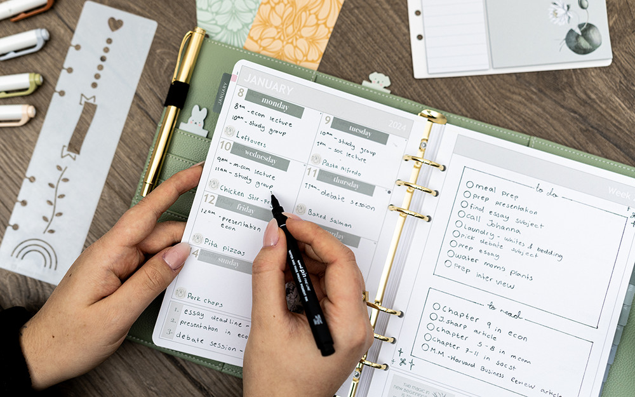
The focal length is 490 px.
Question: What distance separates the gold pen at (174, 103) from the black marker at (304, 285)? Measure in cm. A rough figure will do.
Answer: 16

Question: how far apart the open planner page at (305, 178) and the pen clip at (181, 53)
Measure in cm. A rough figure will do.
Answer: 13

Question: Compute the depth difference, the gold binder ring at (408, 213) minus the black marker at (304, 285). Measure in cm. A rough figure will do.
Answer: 4

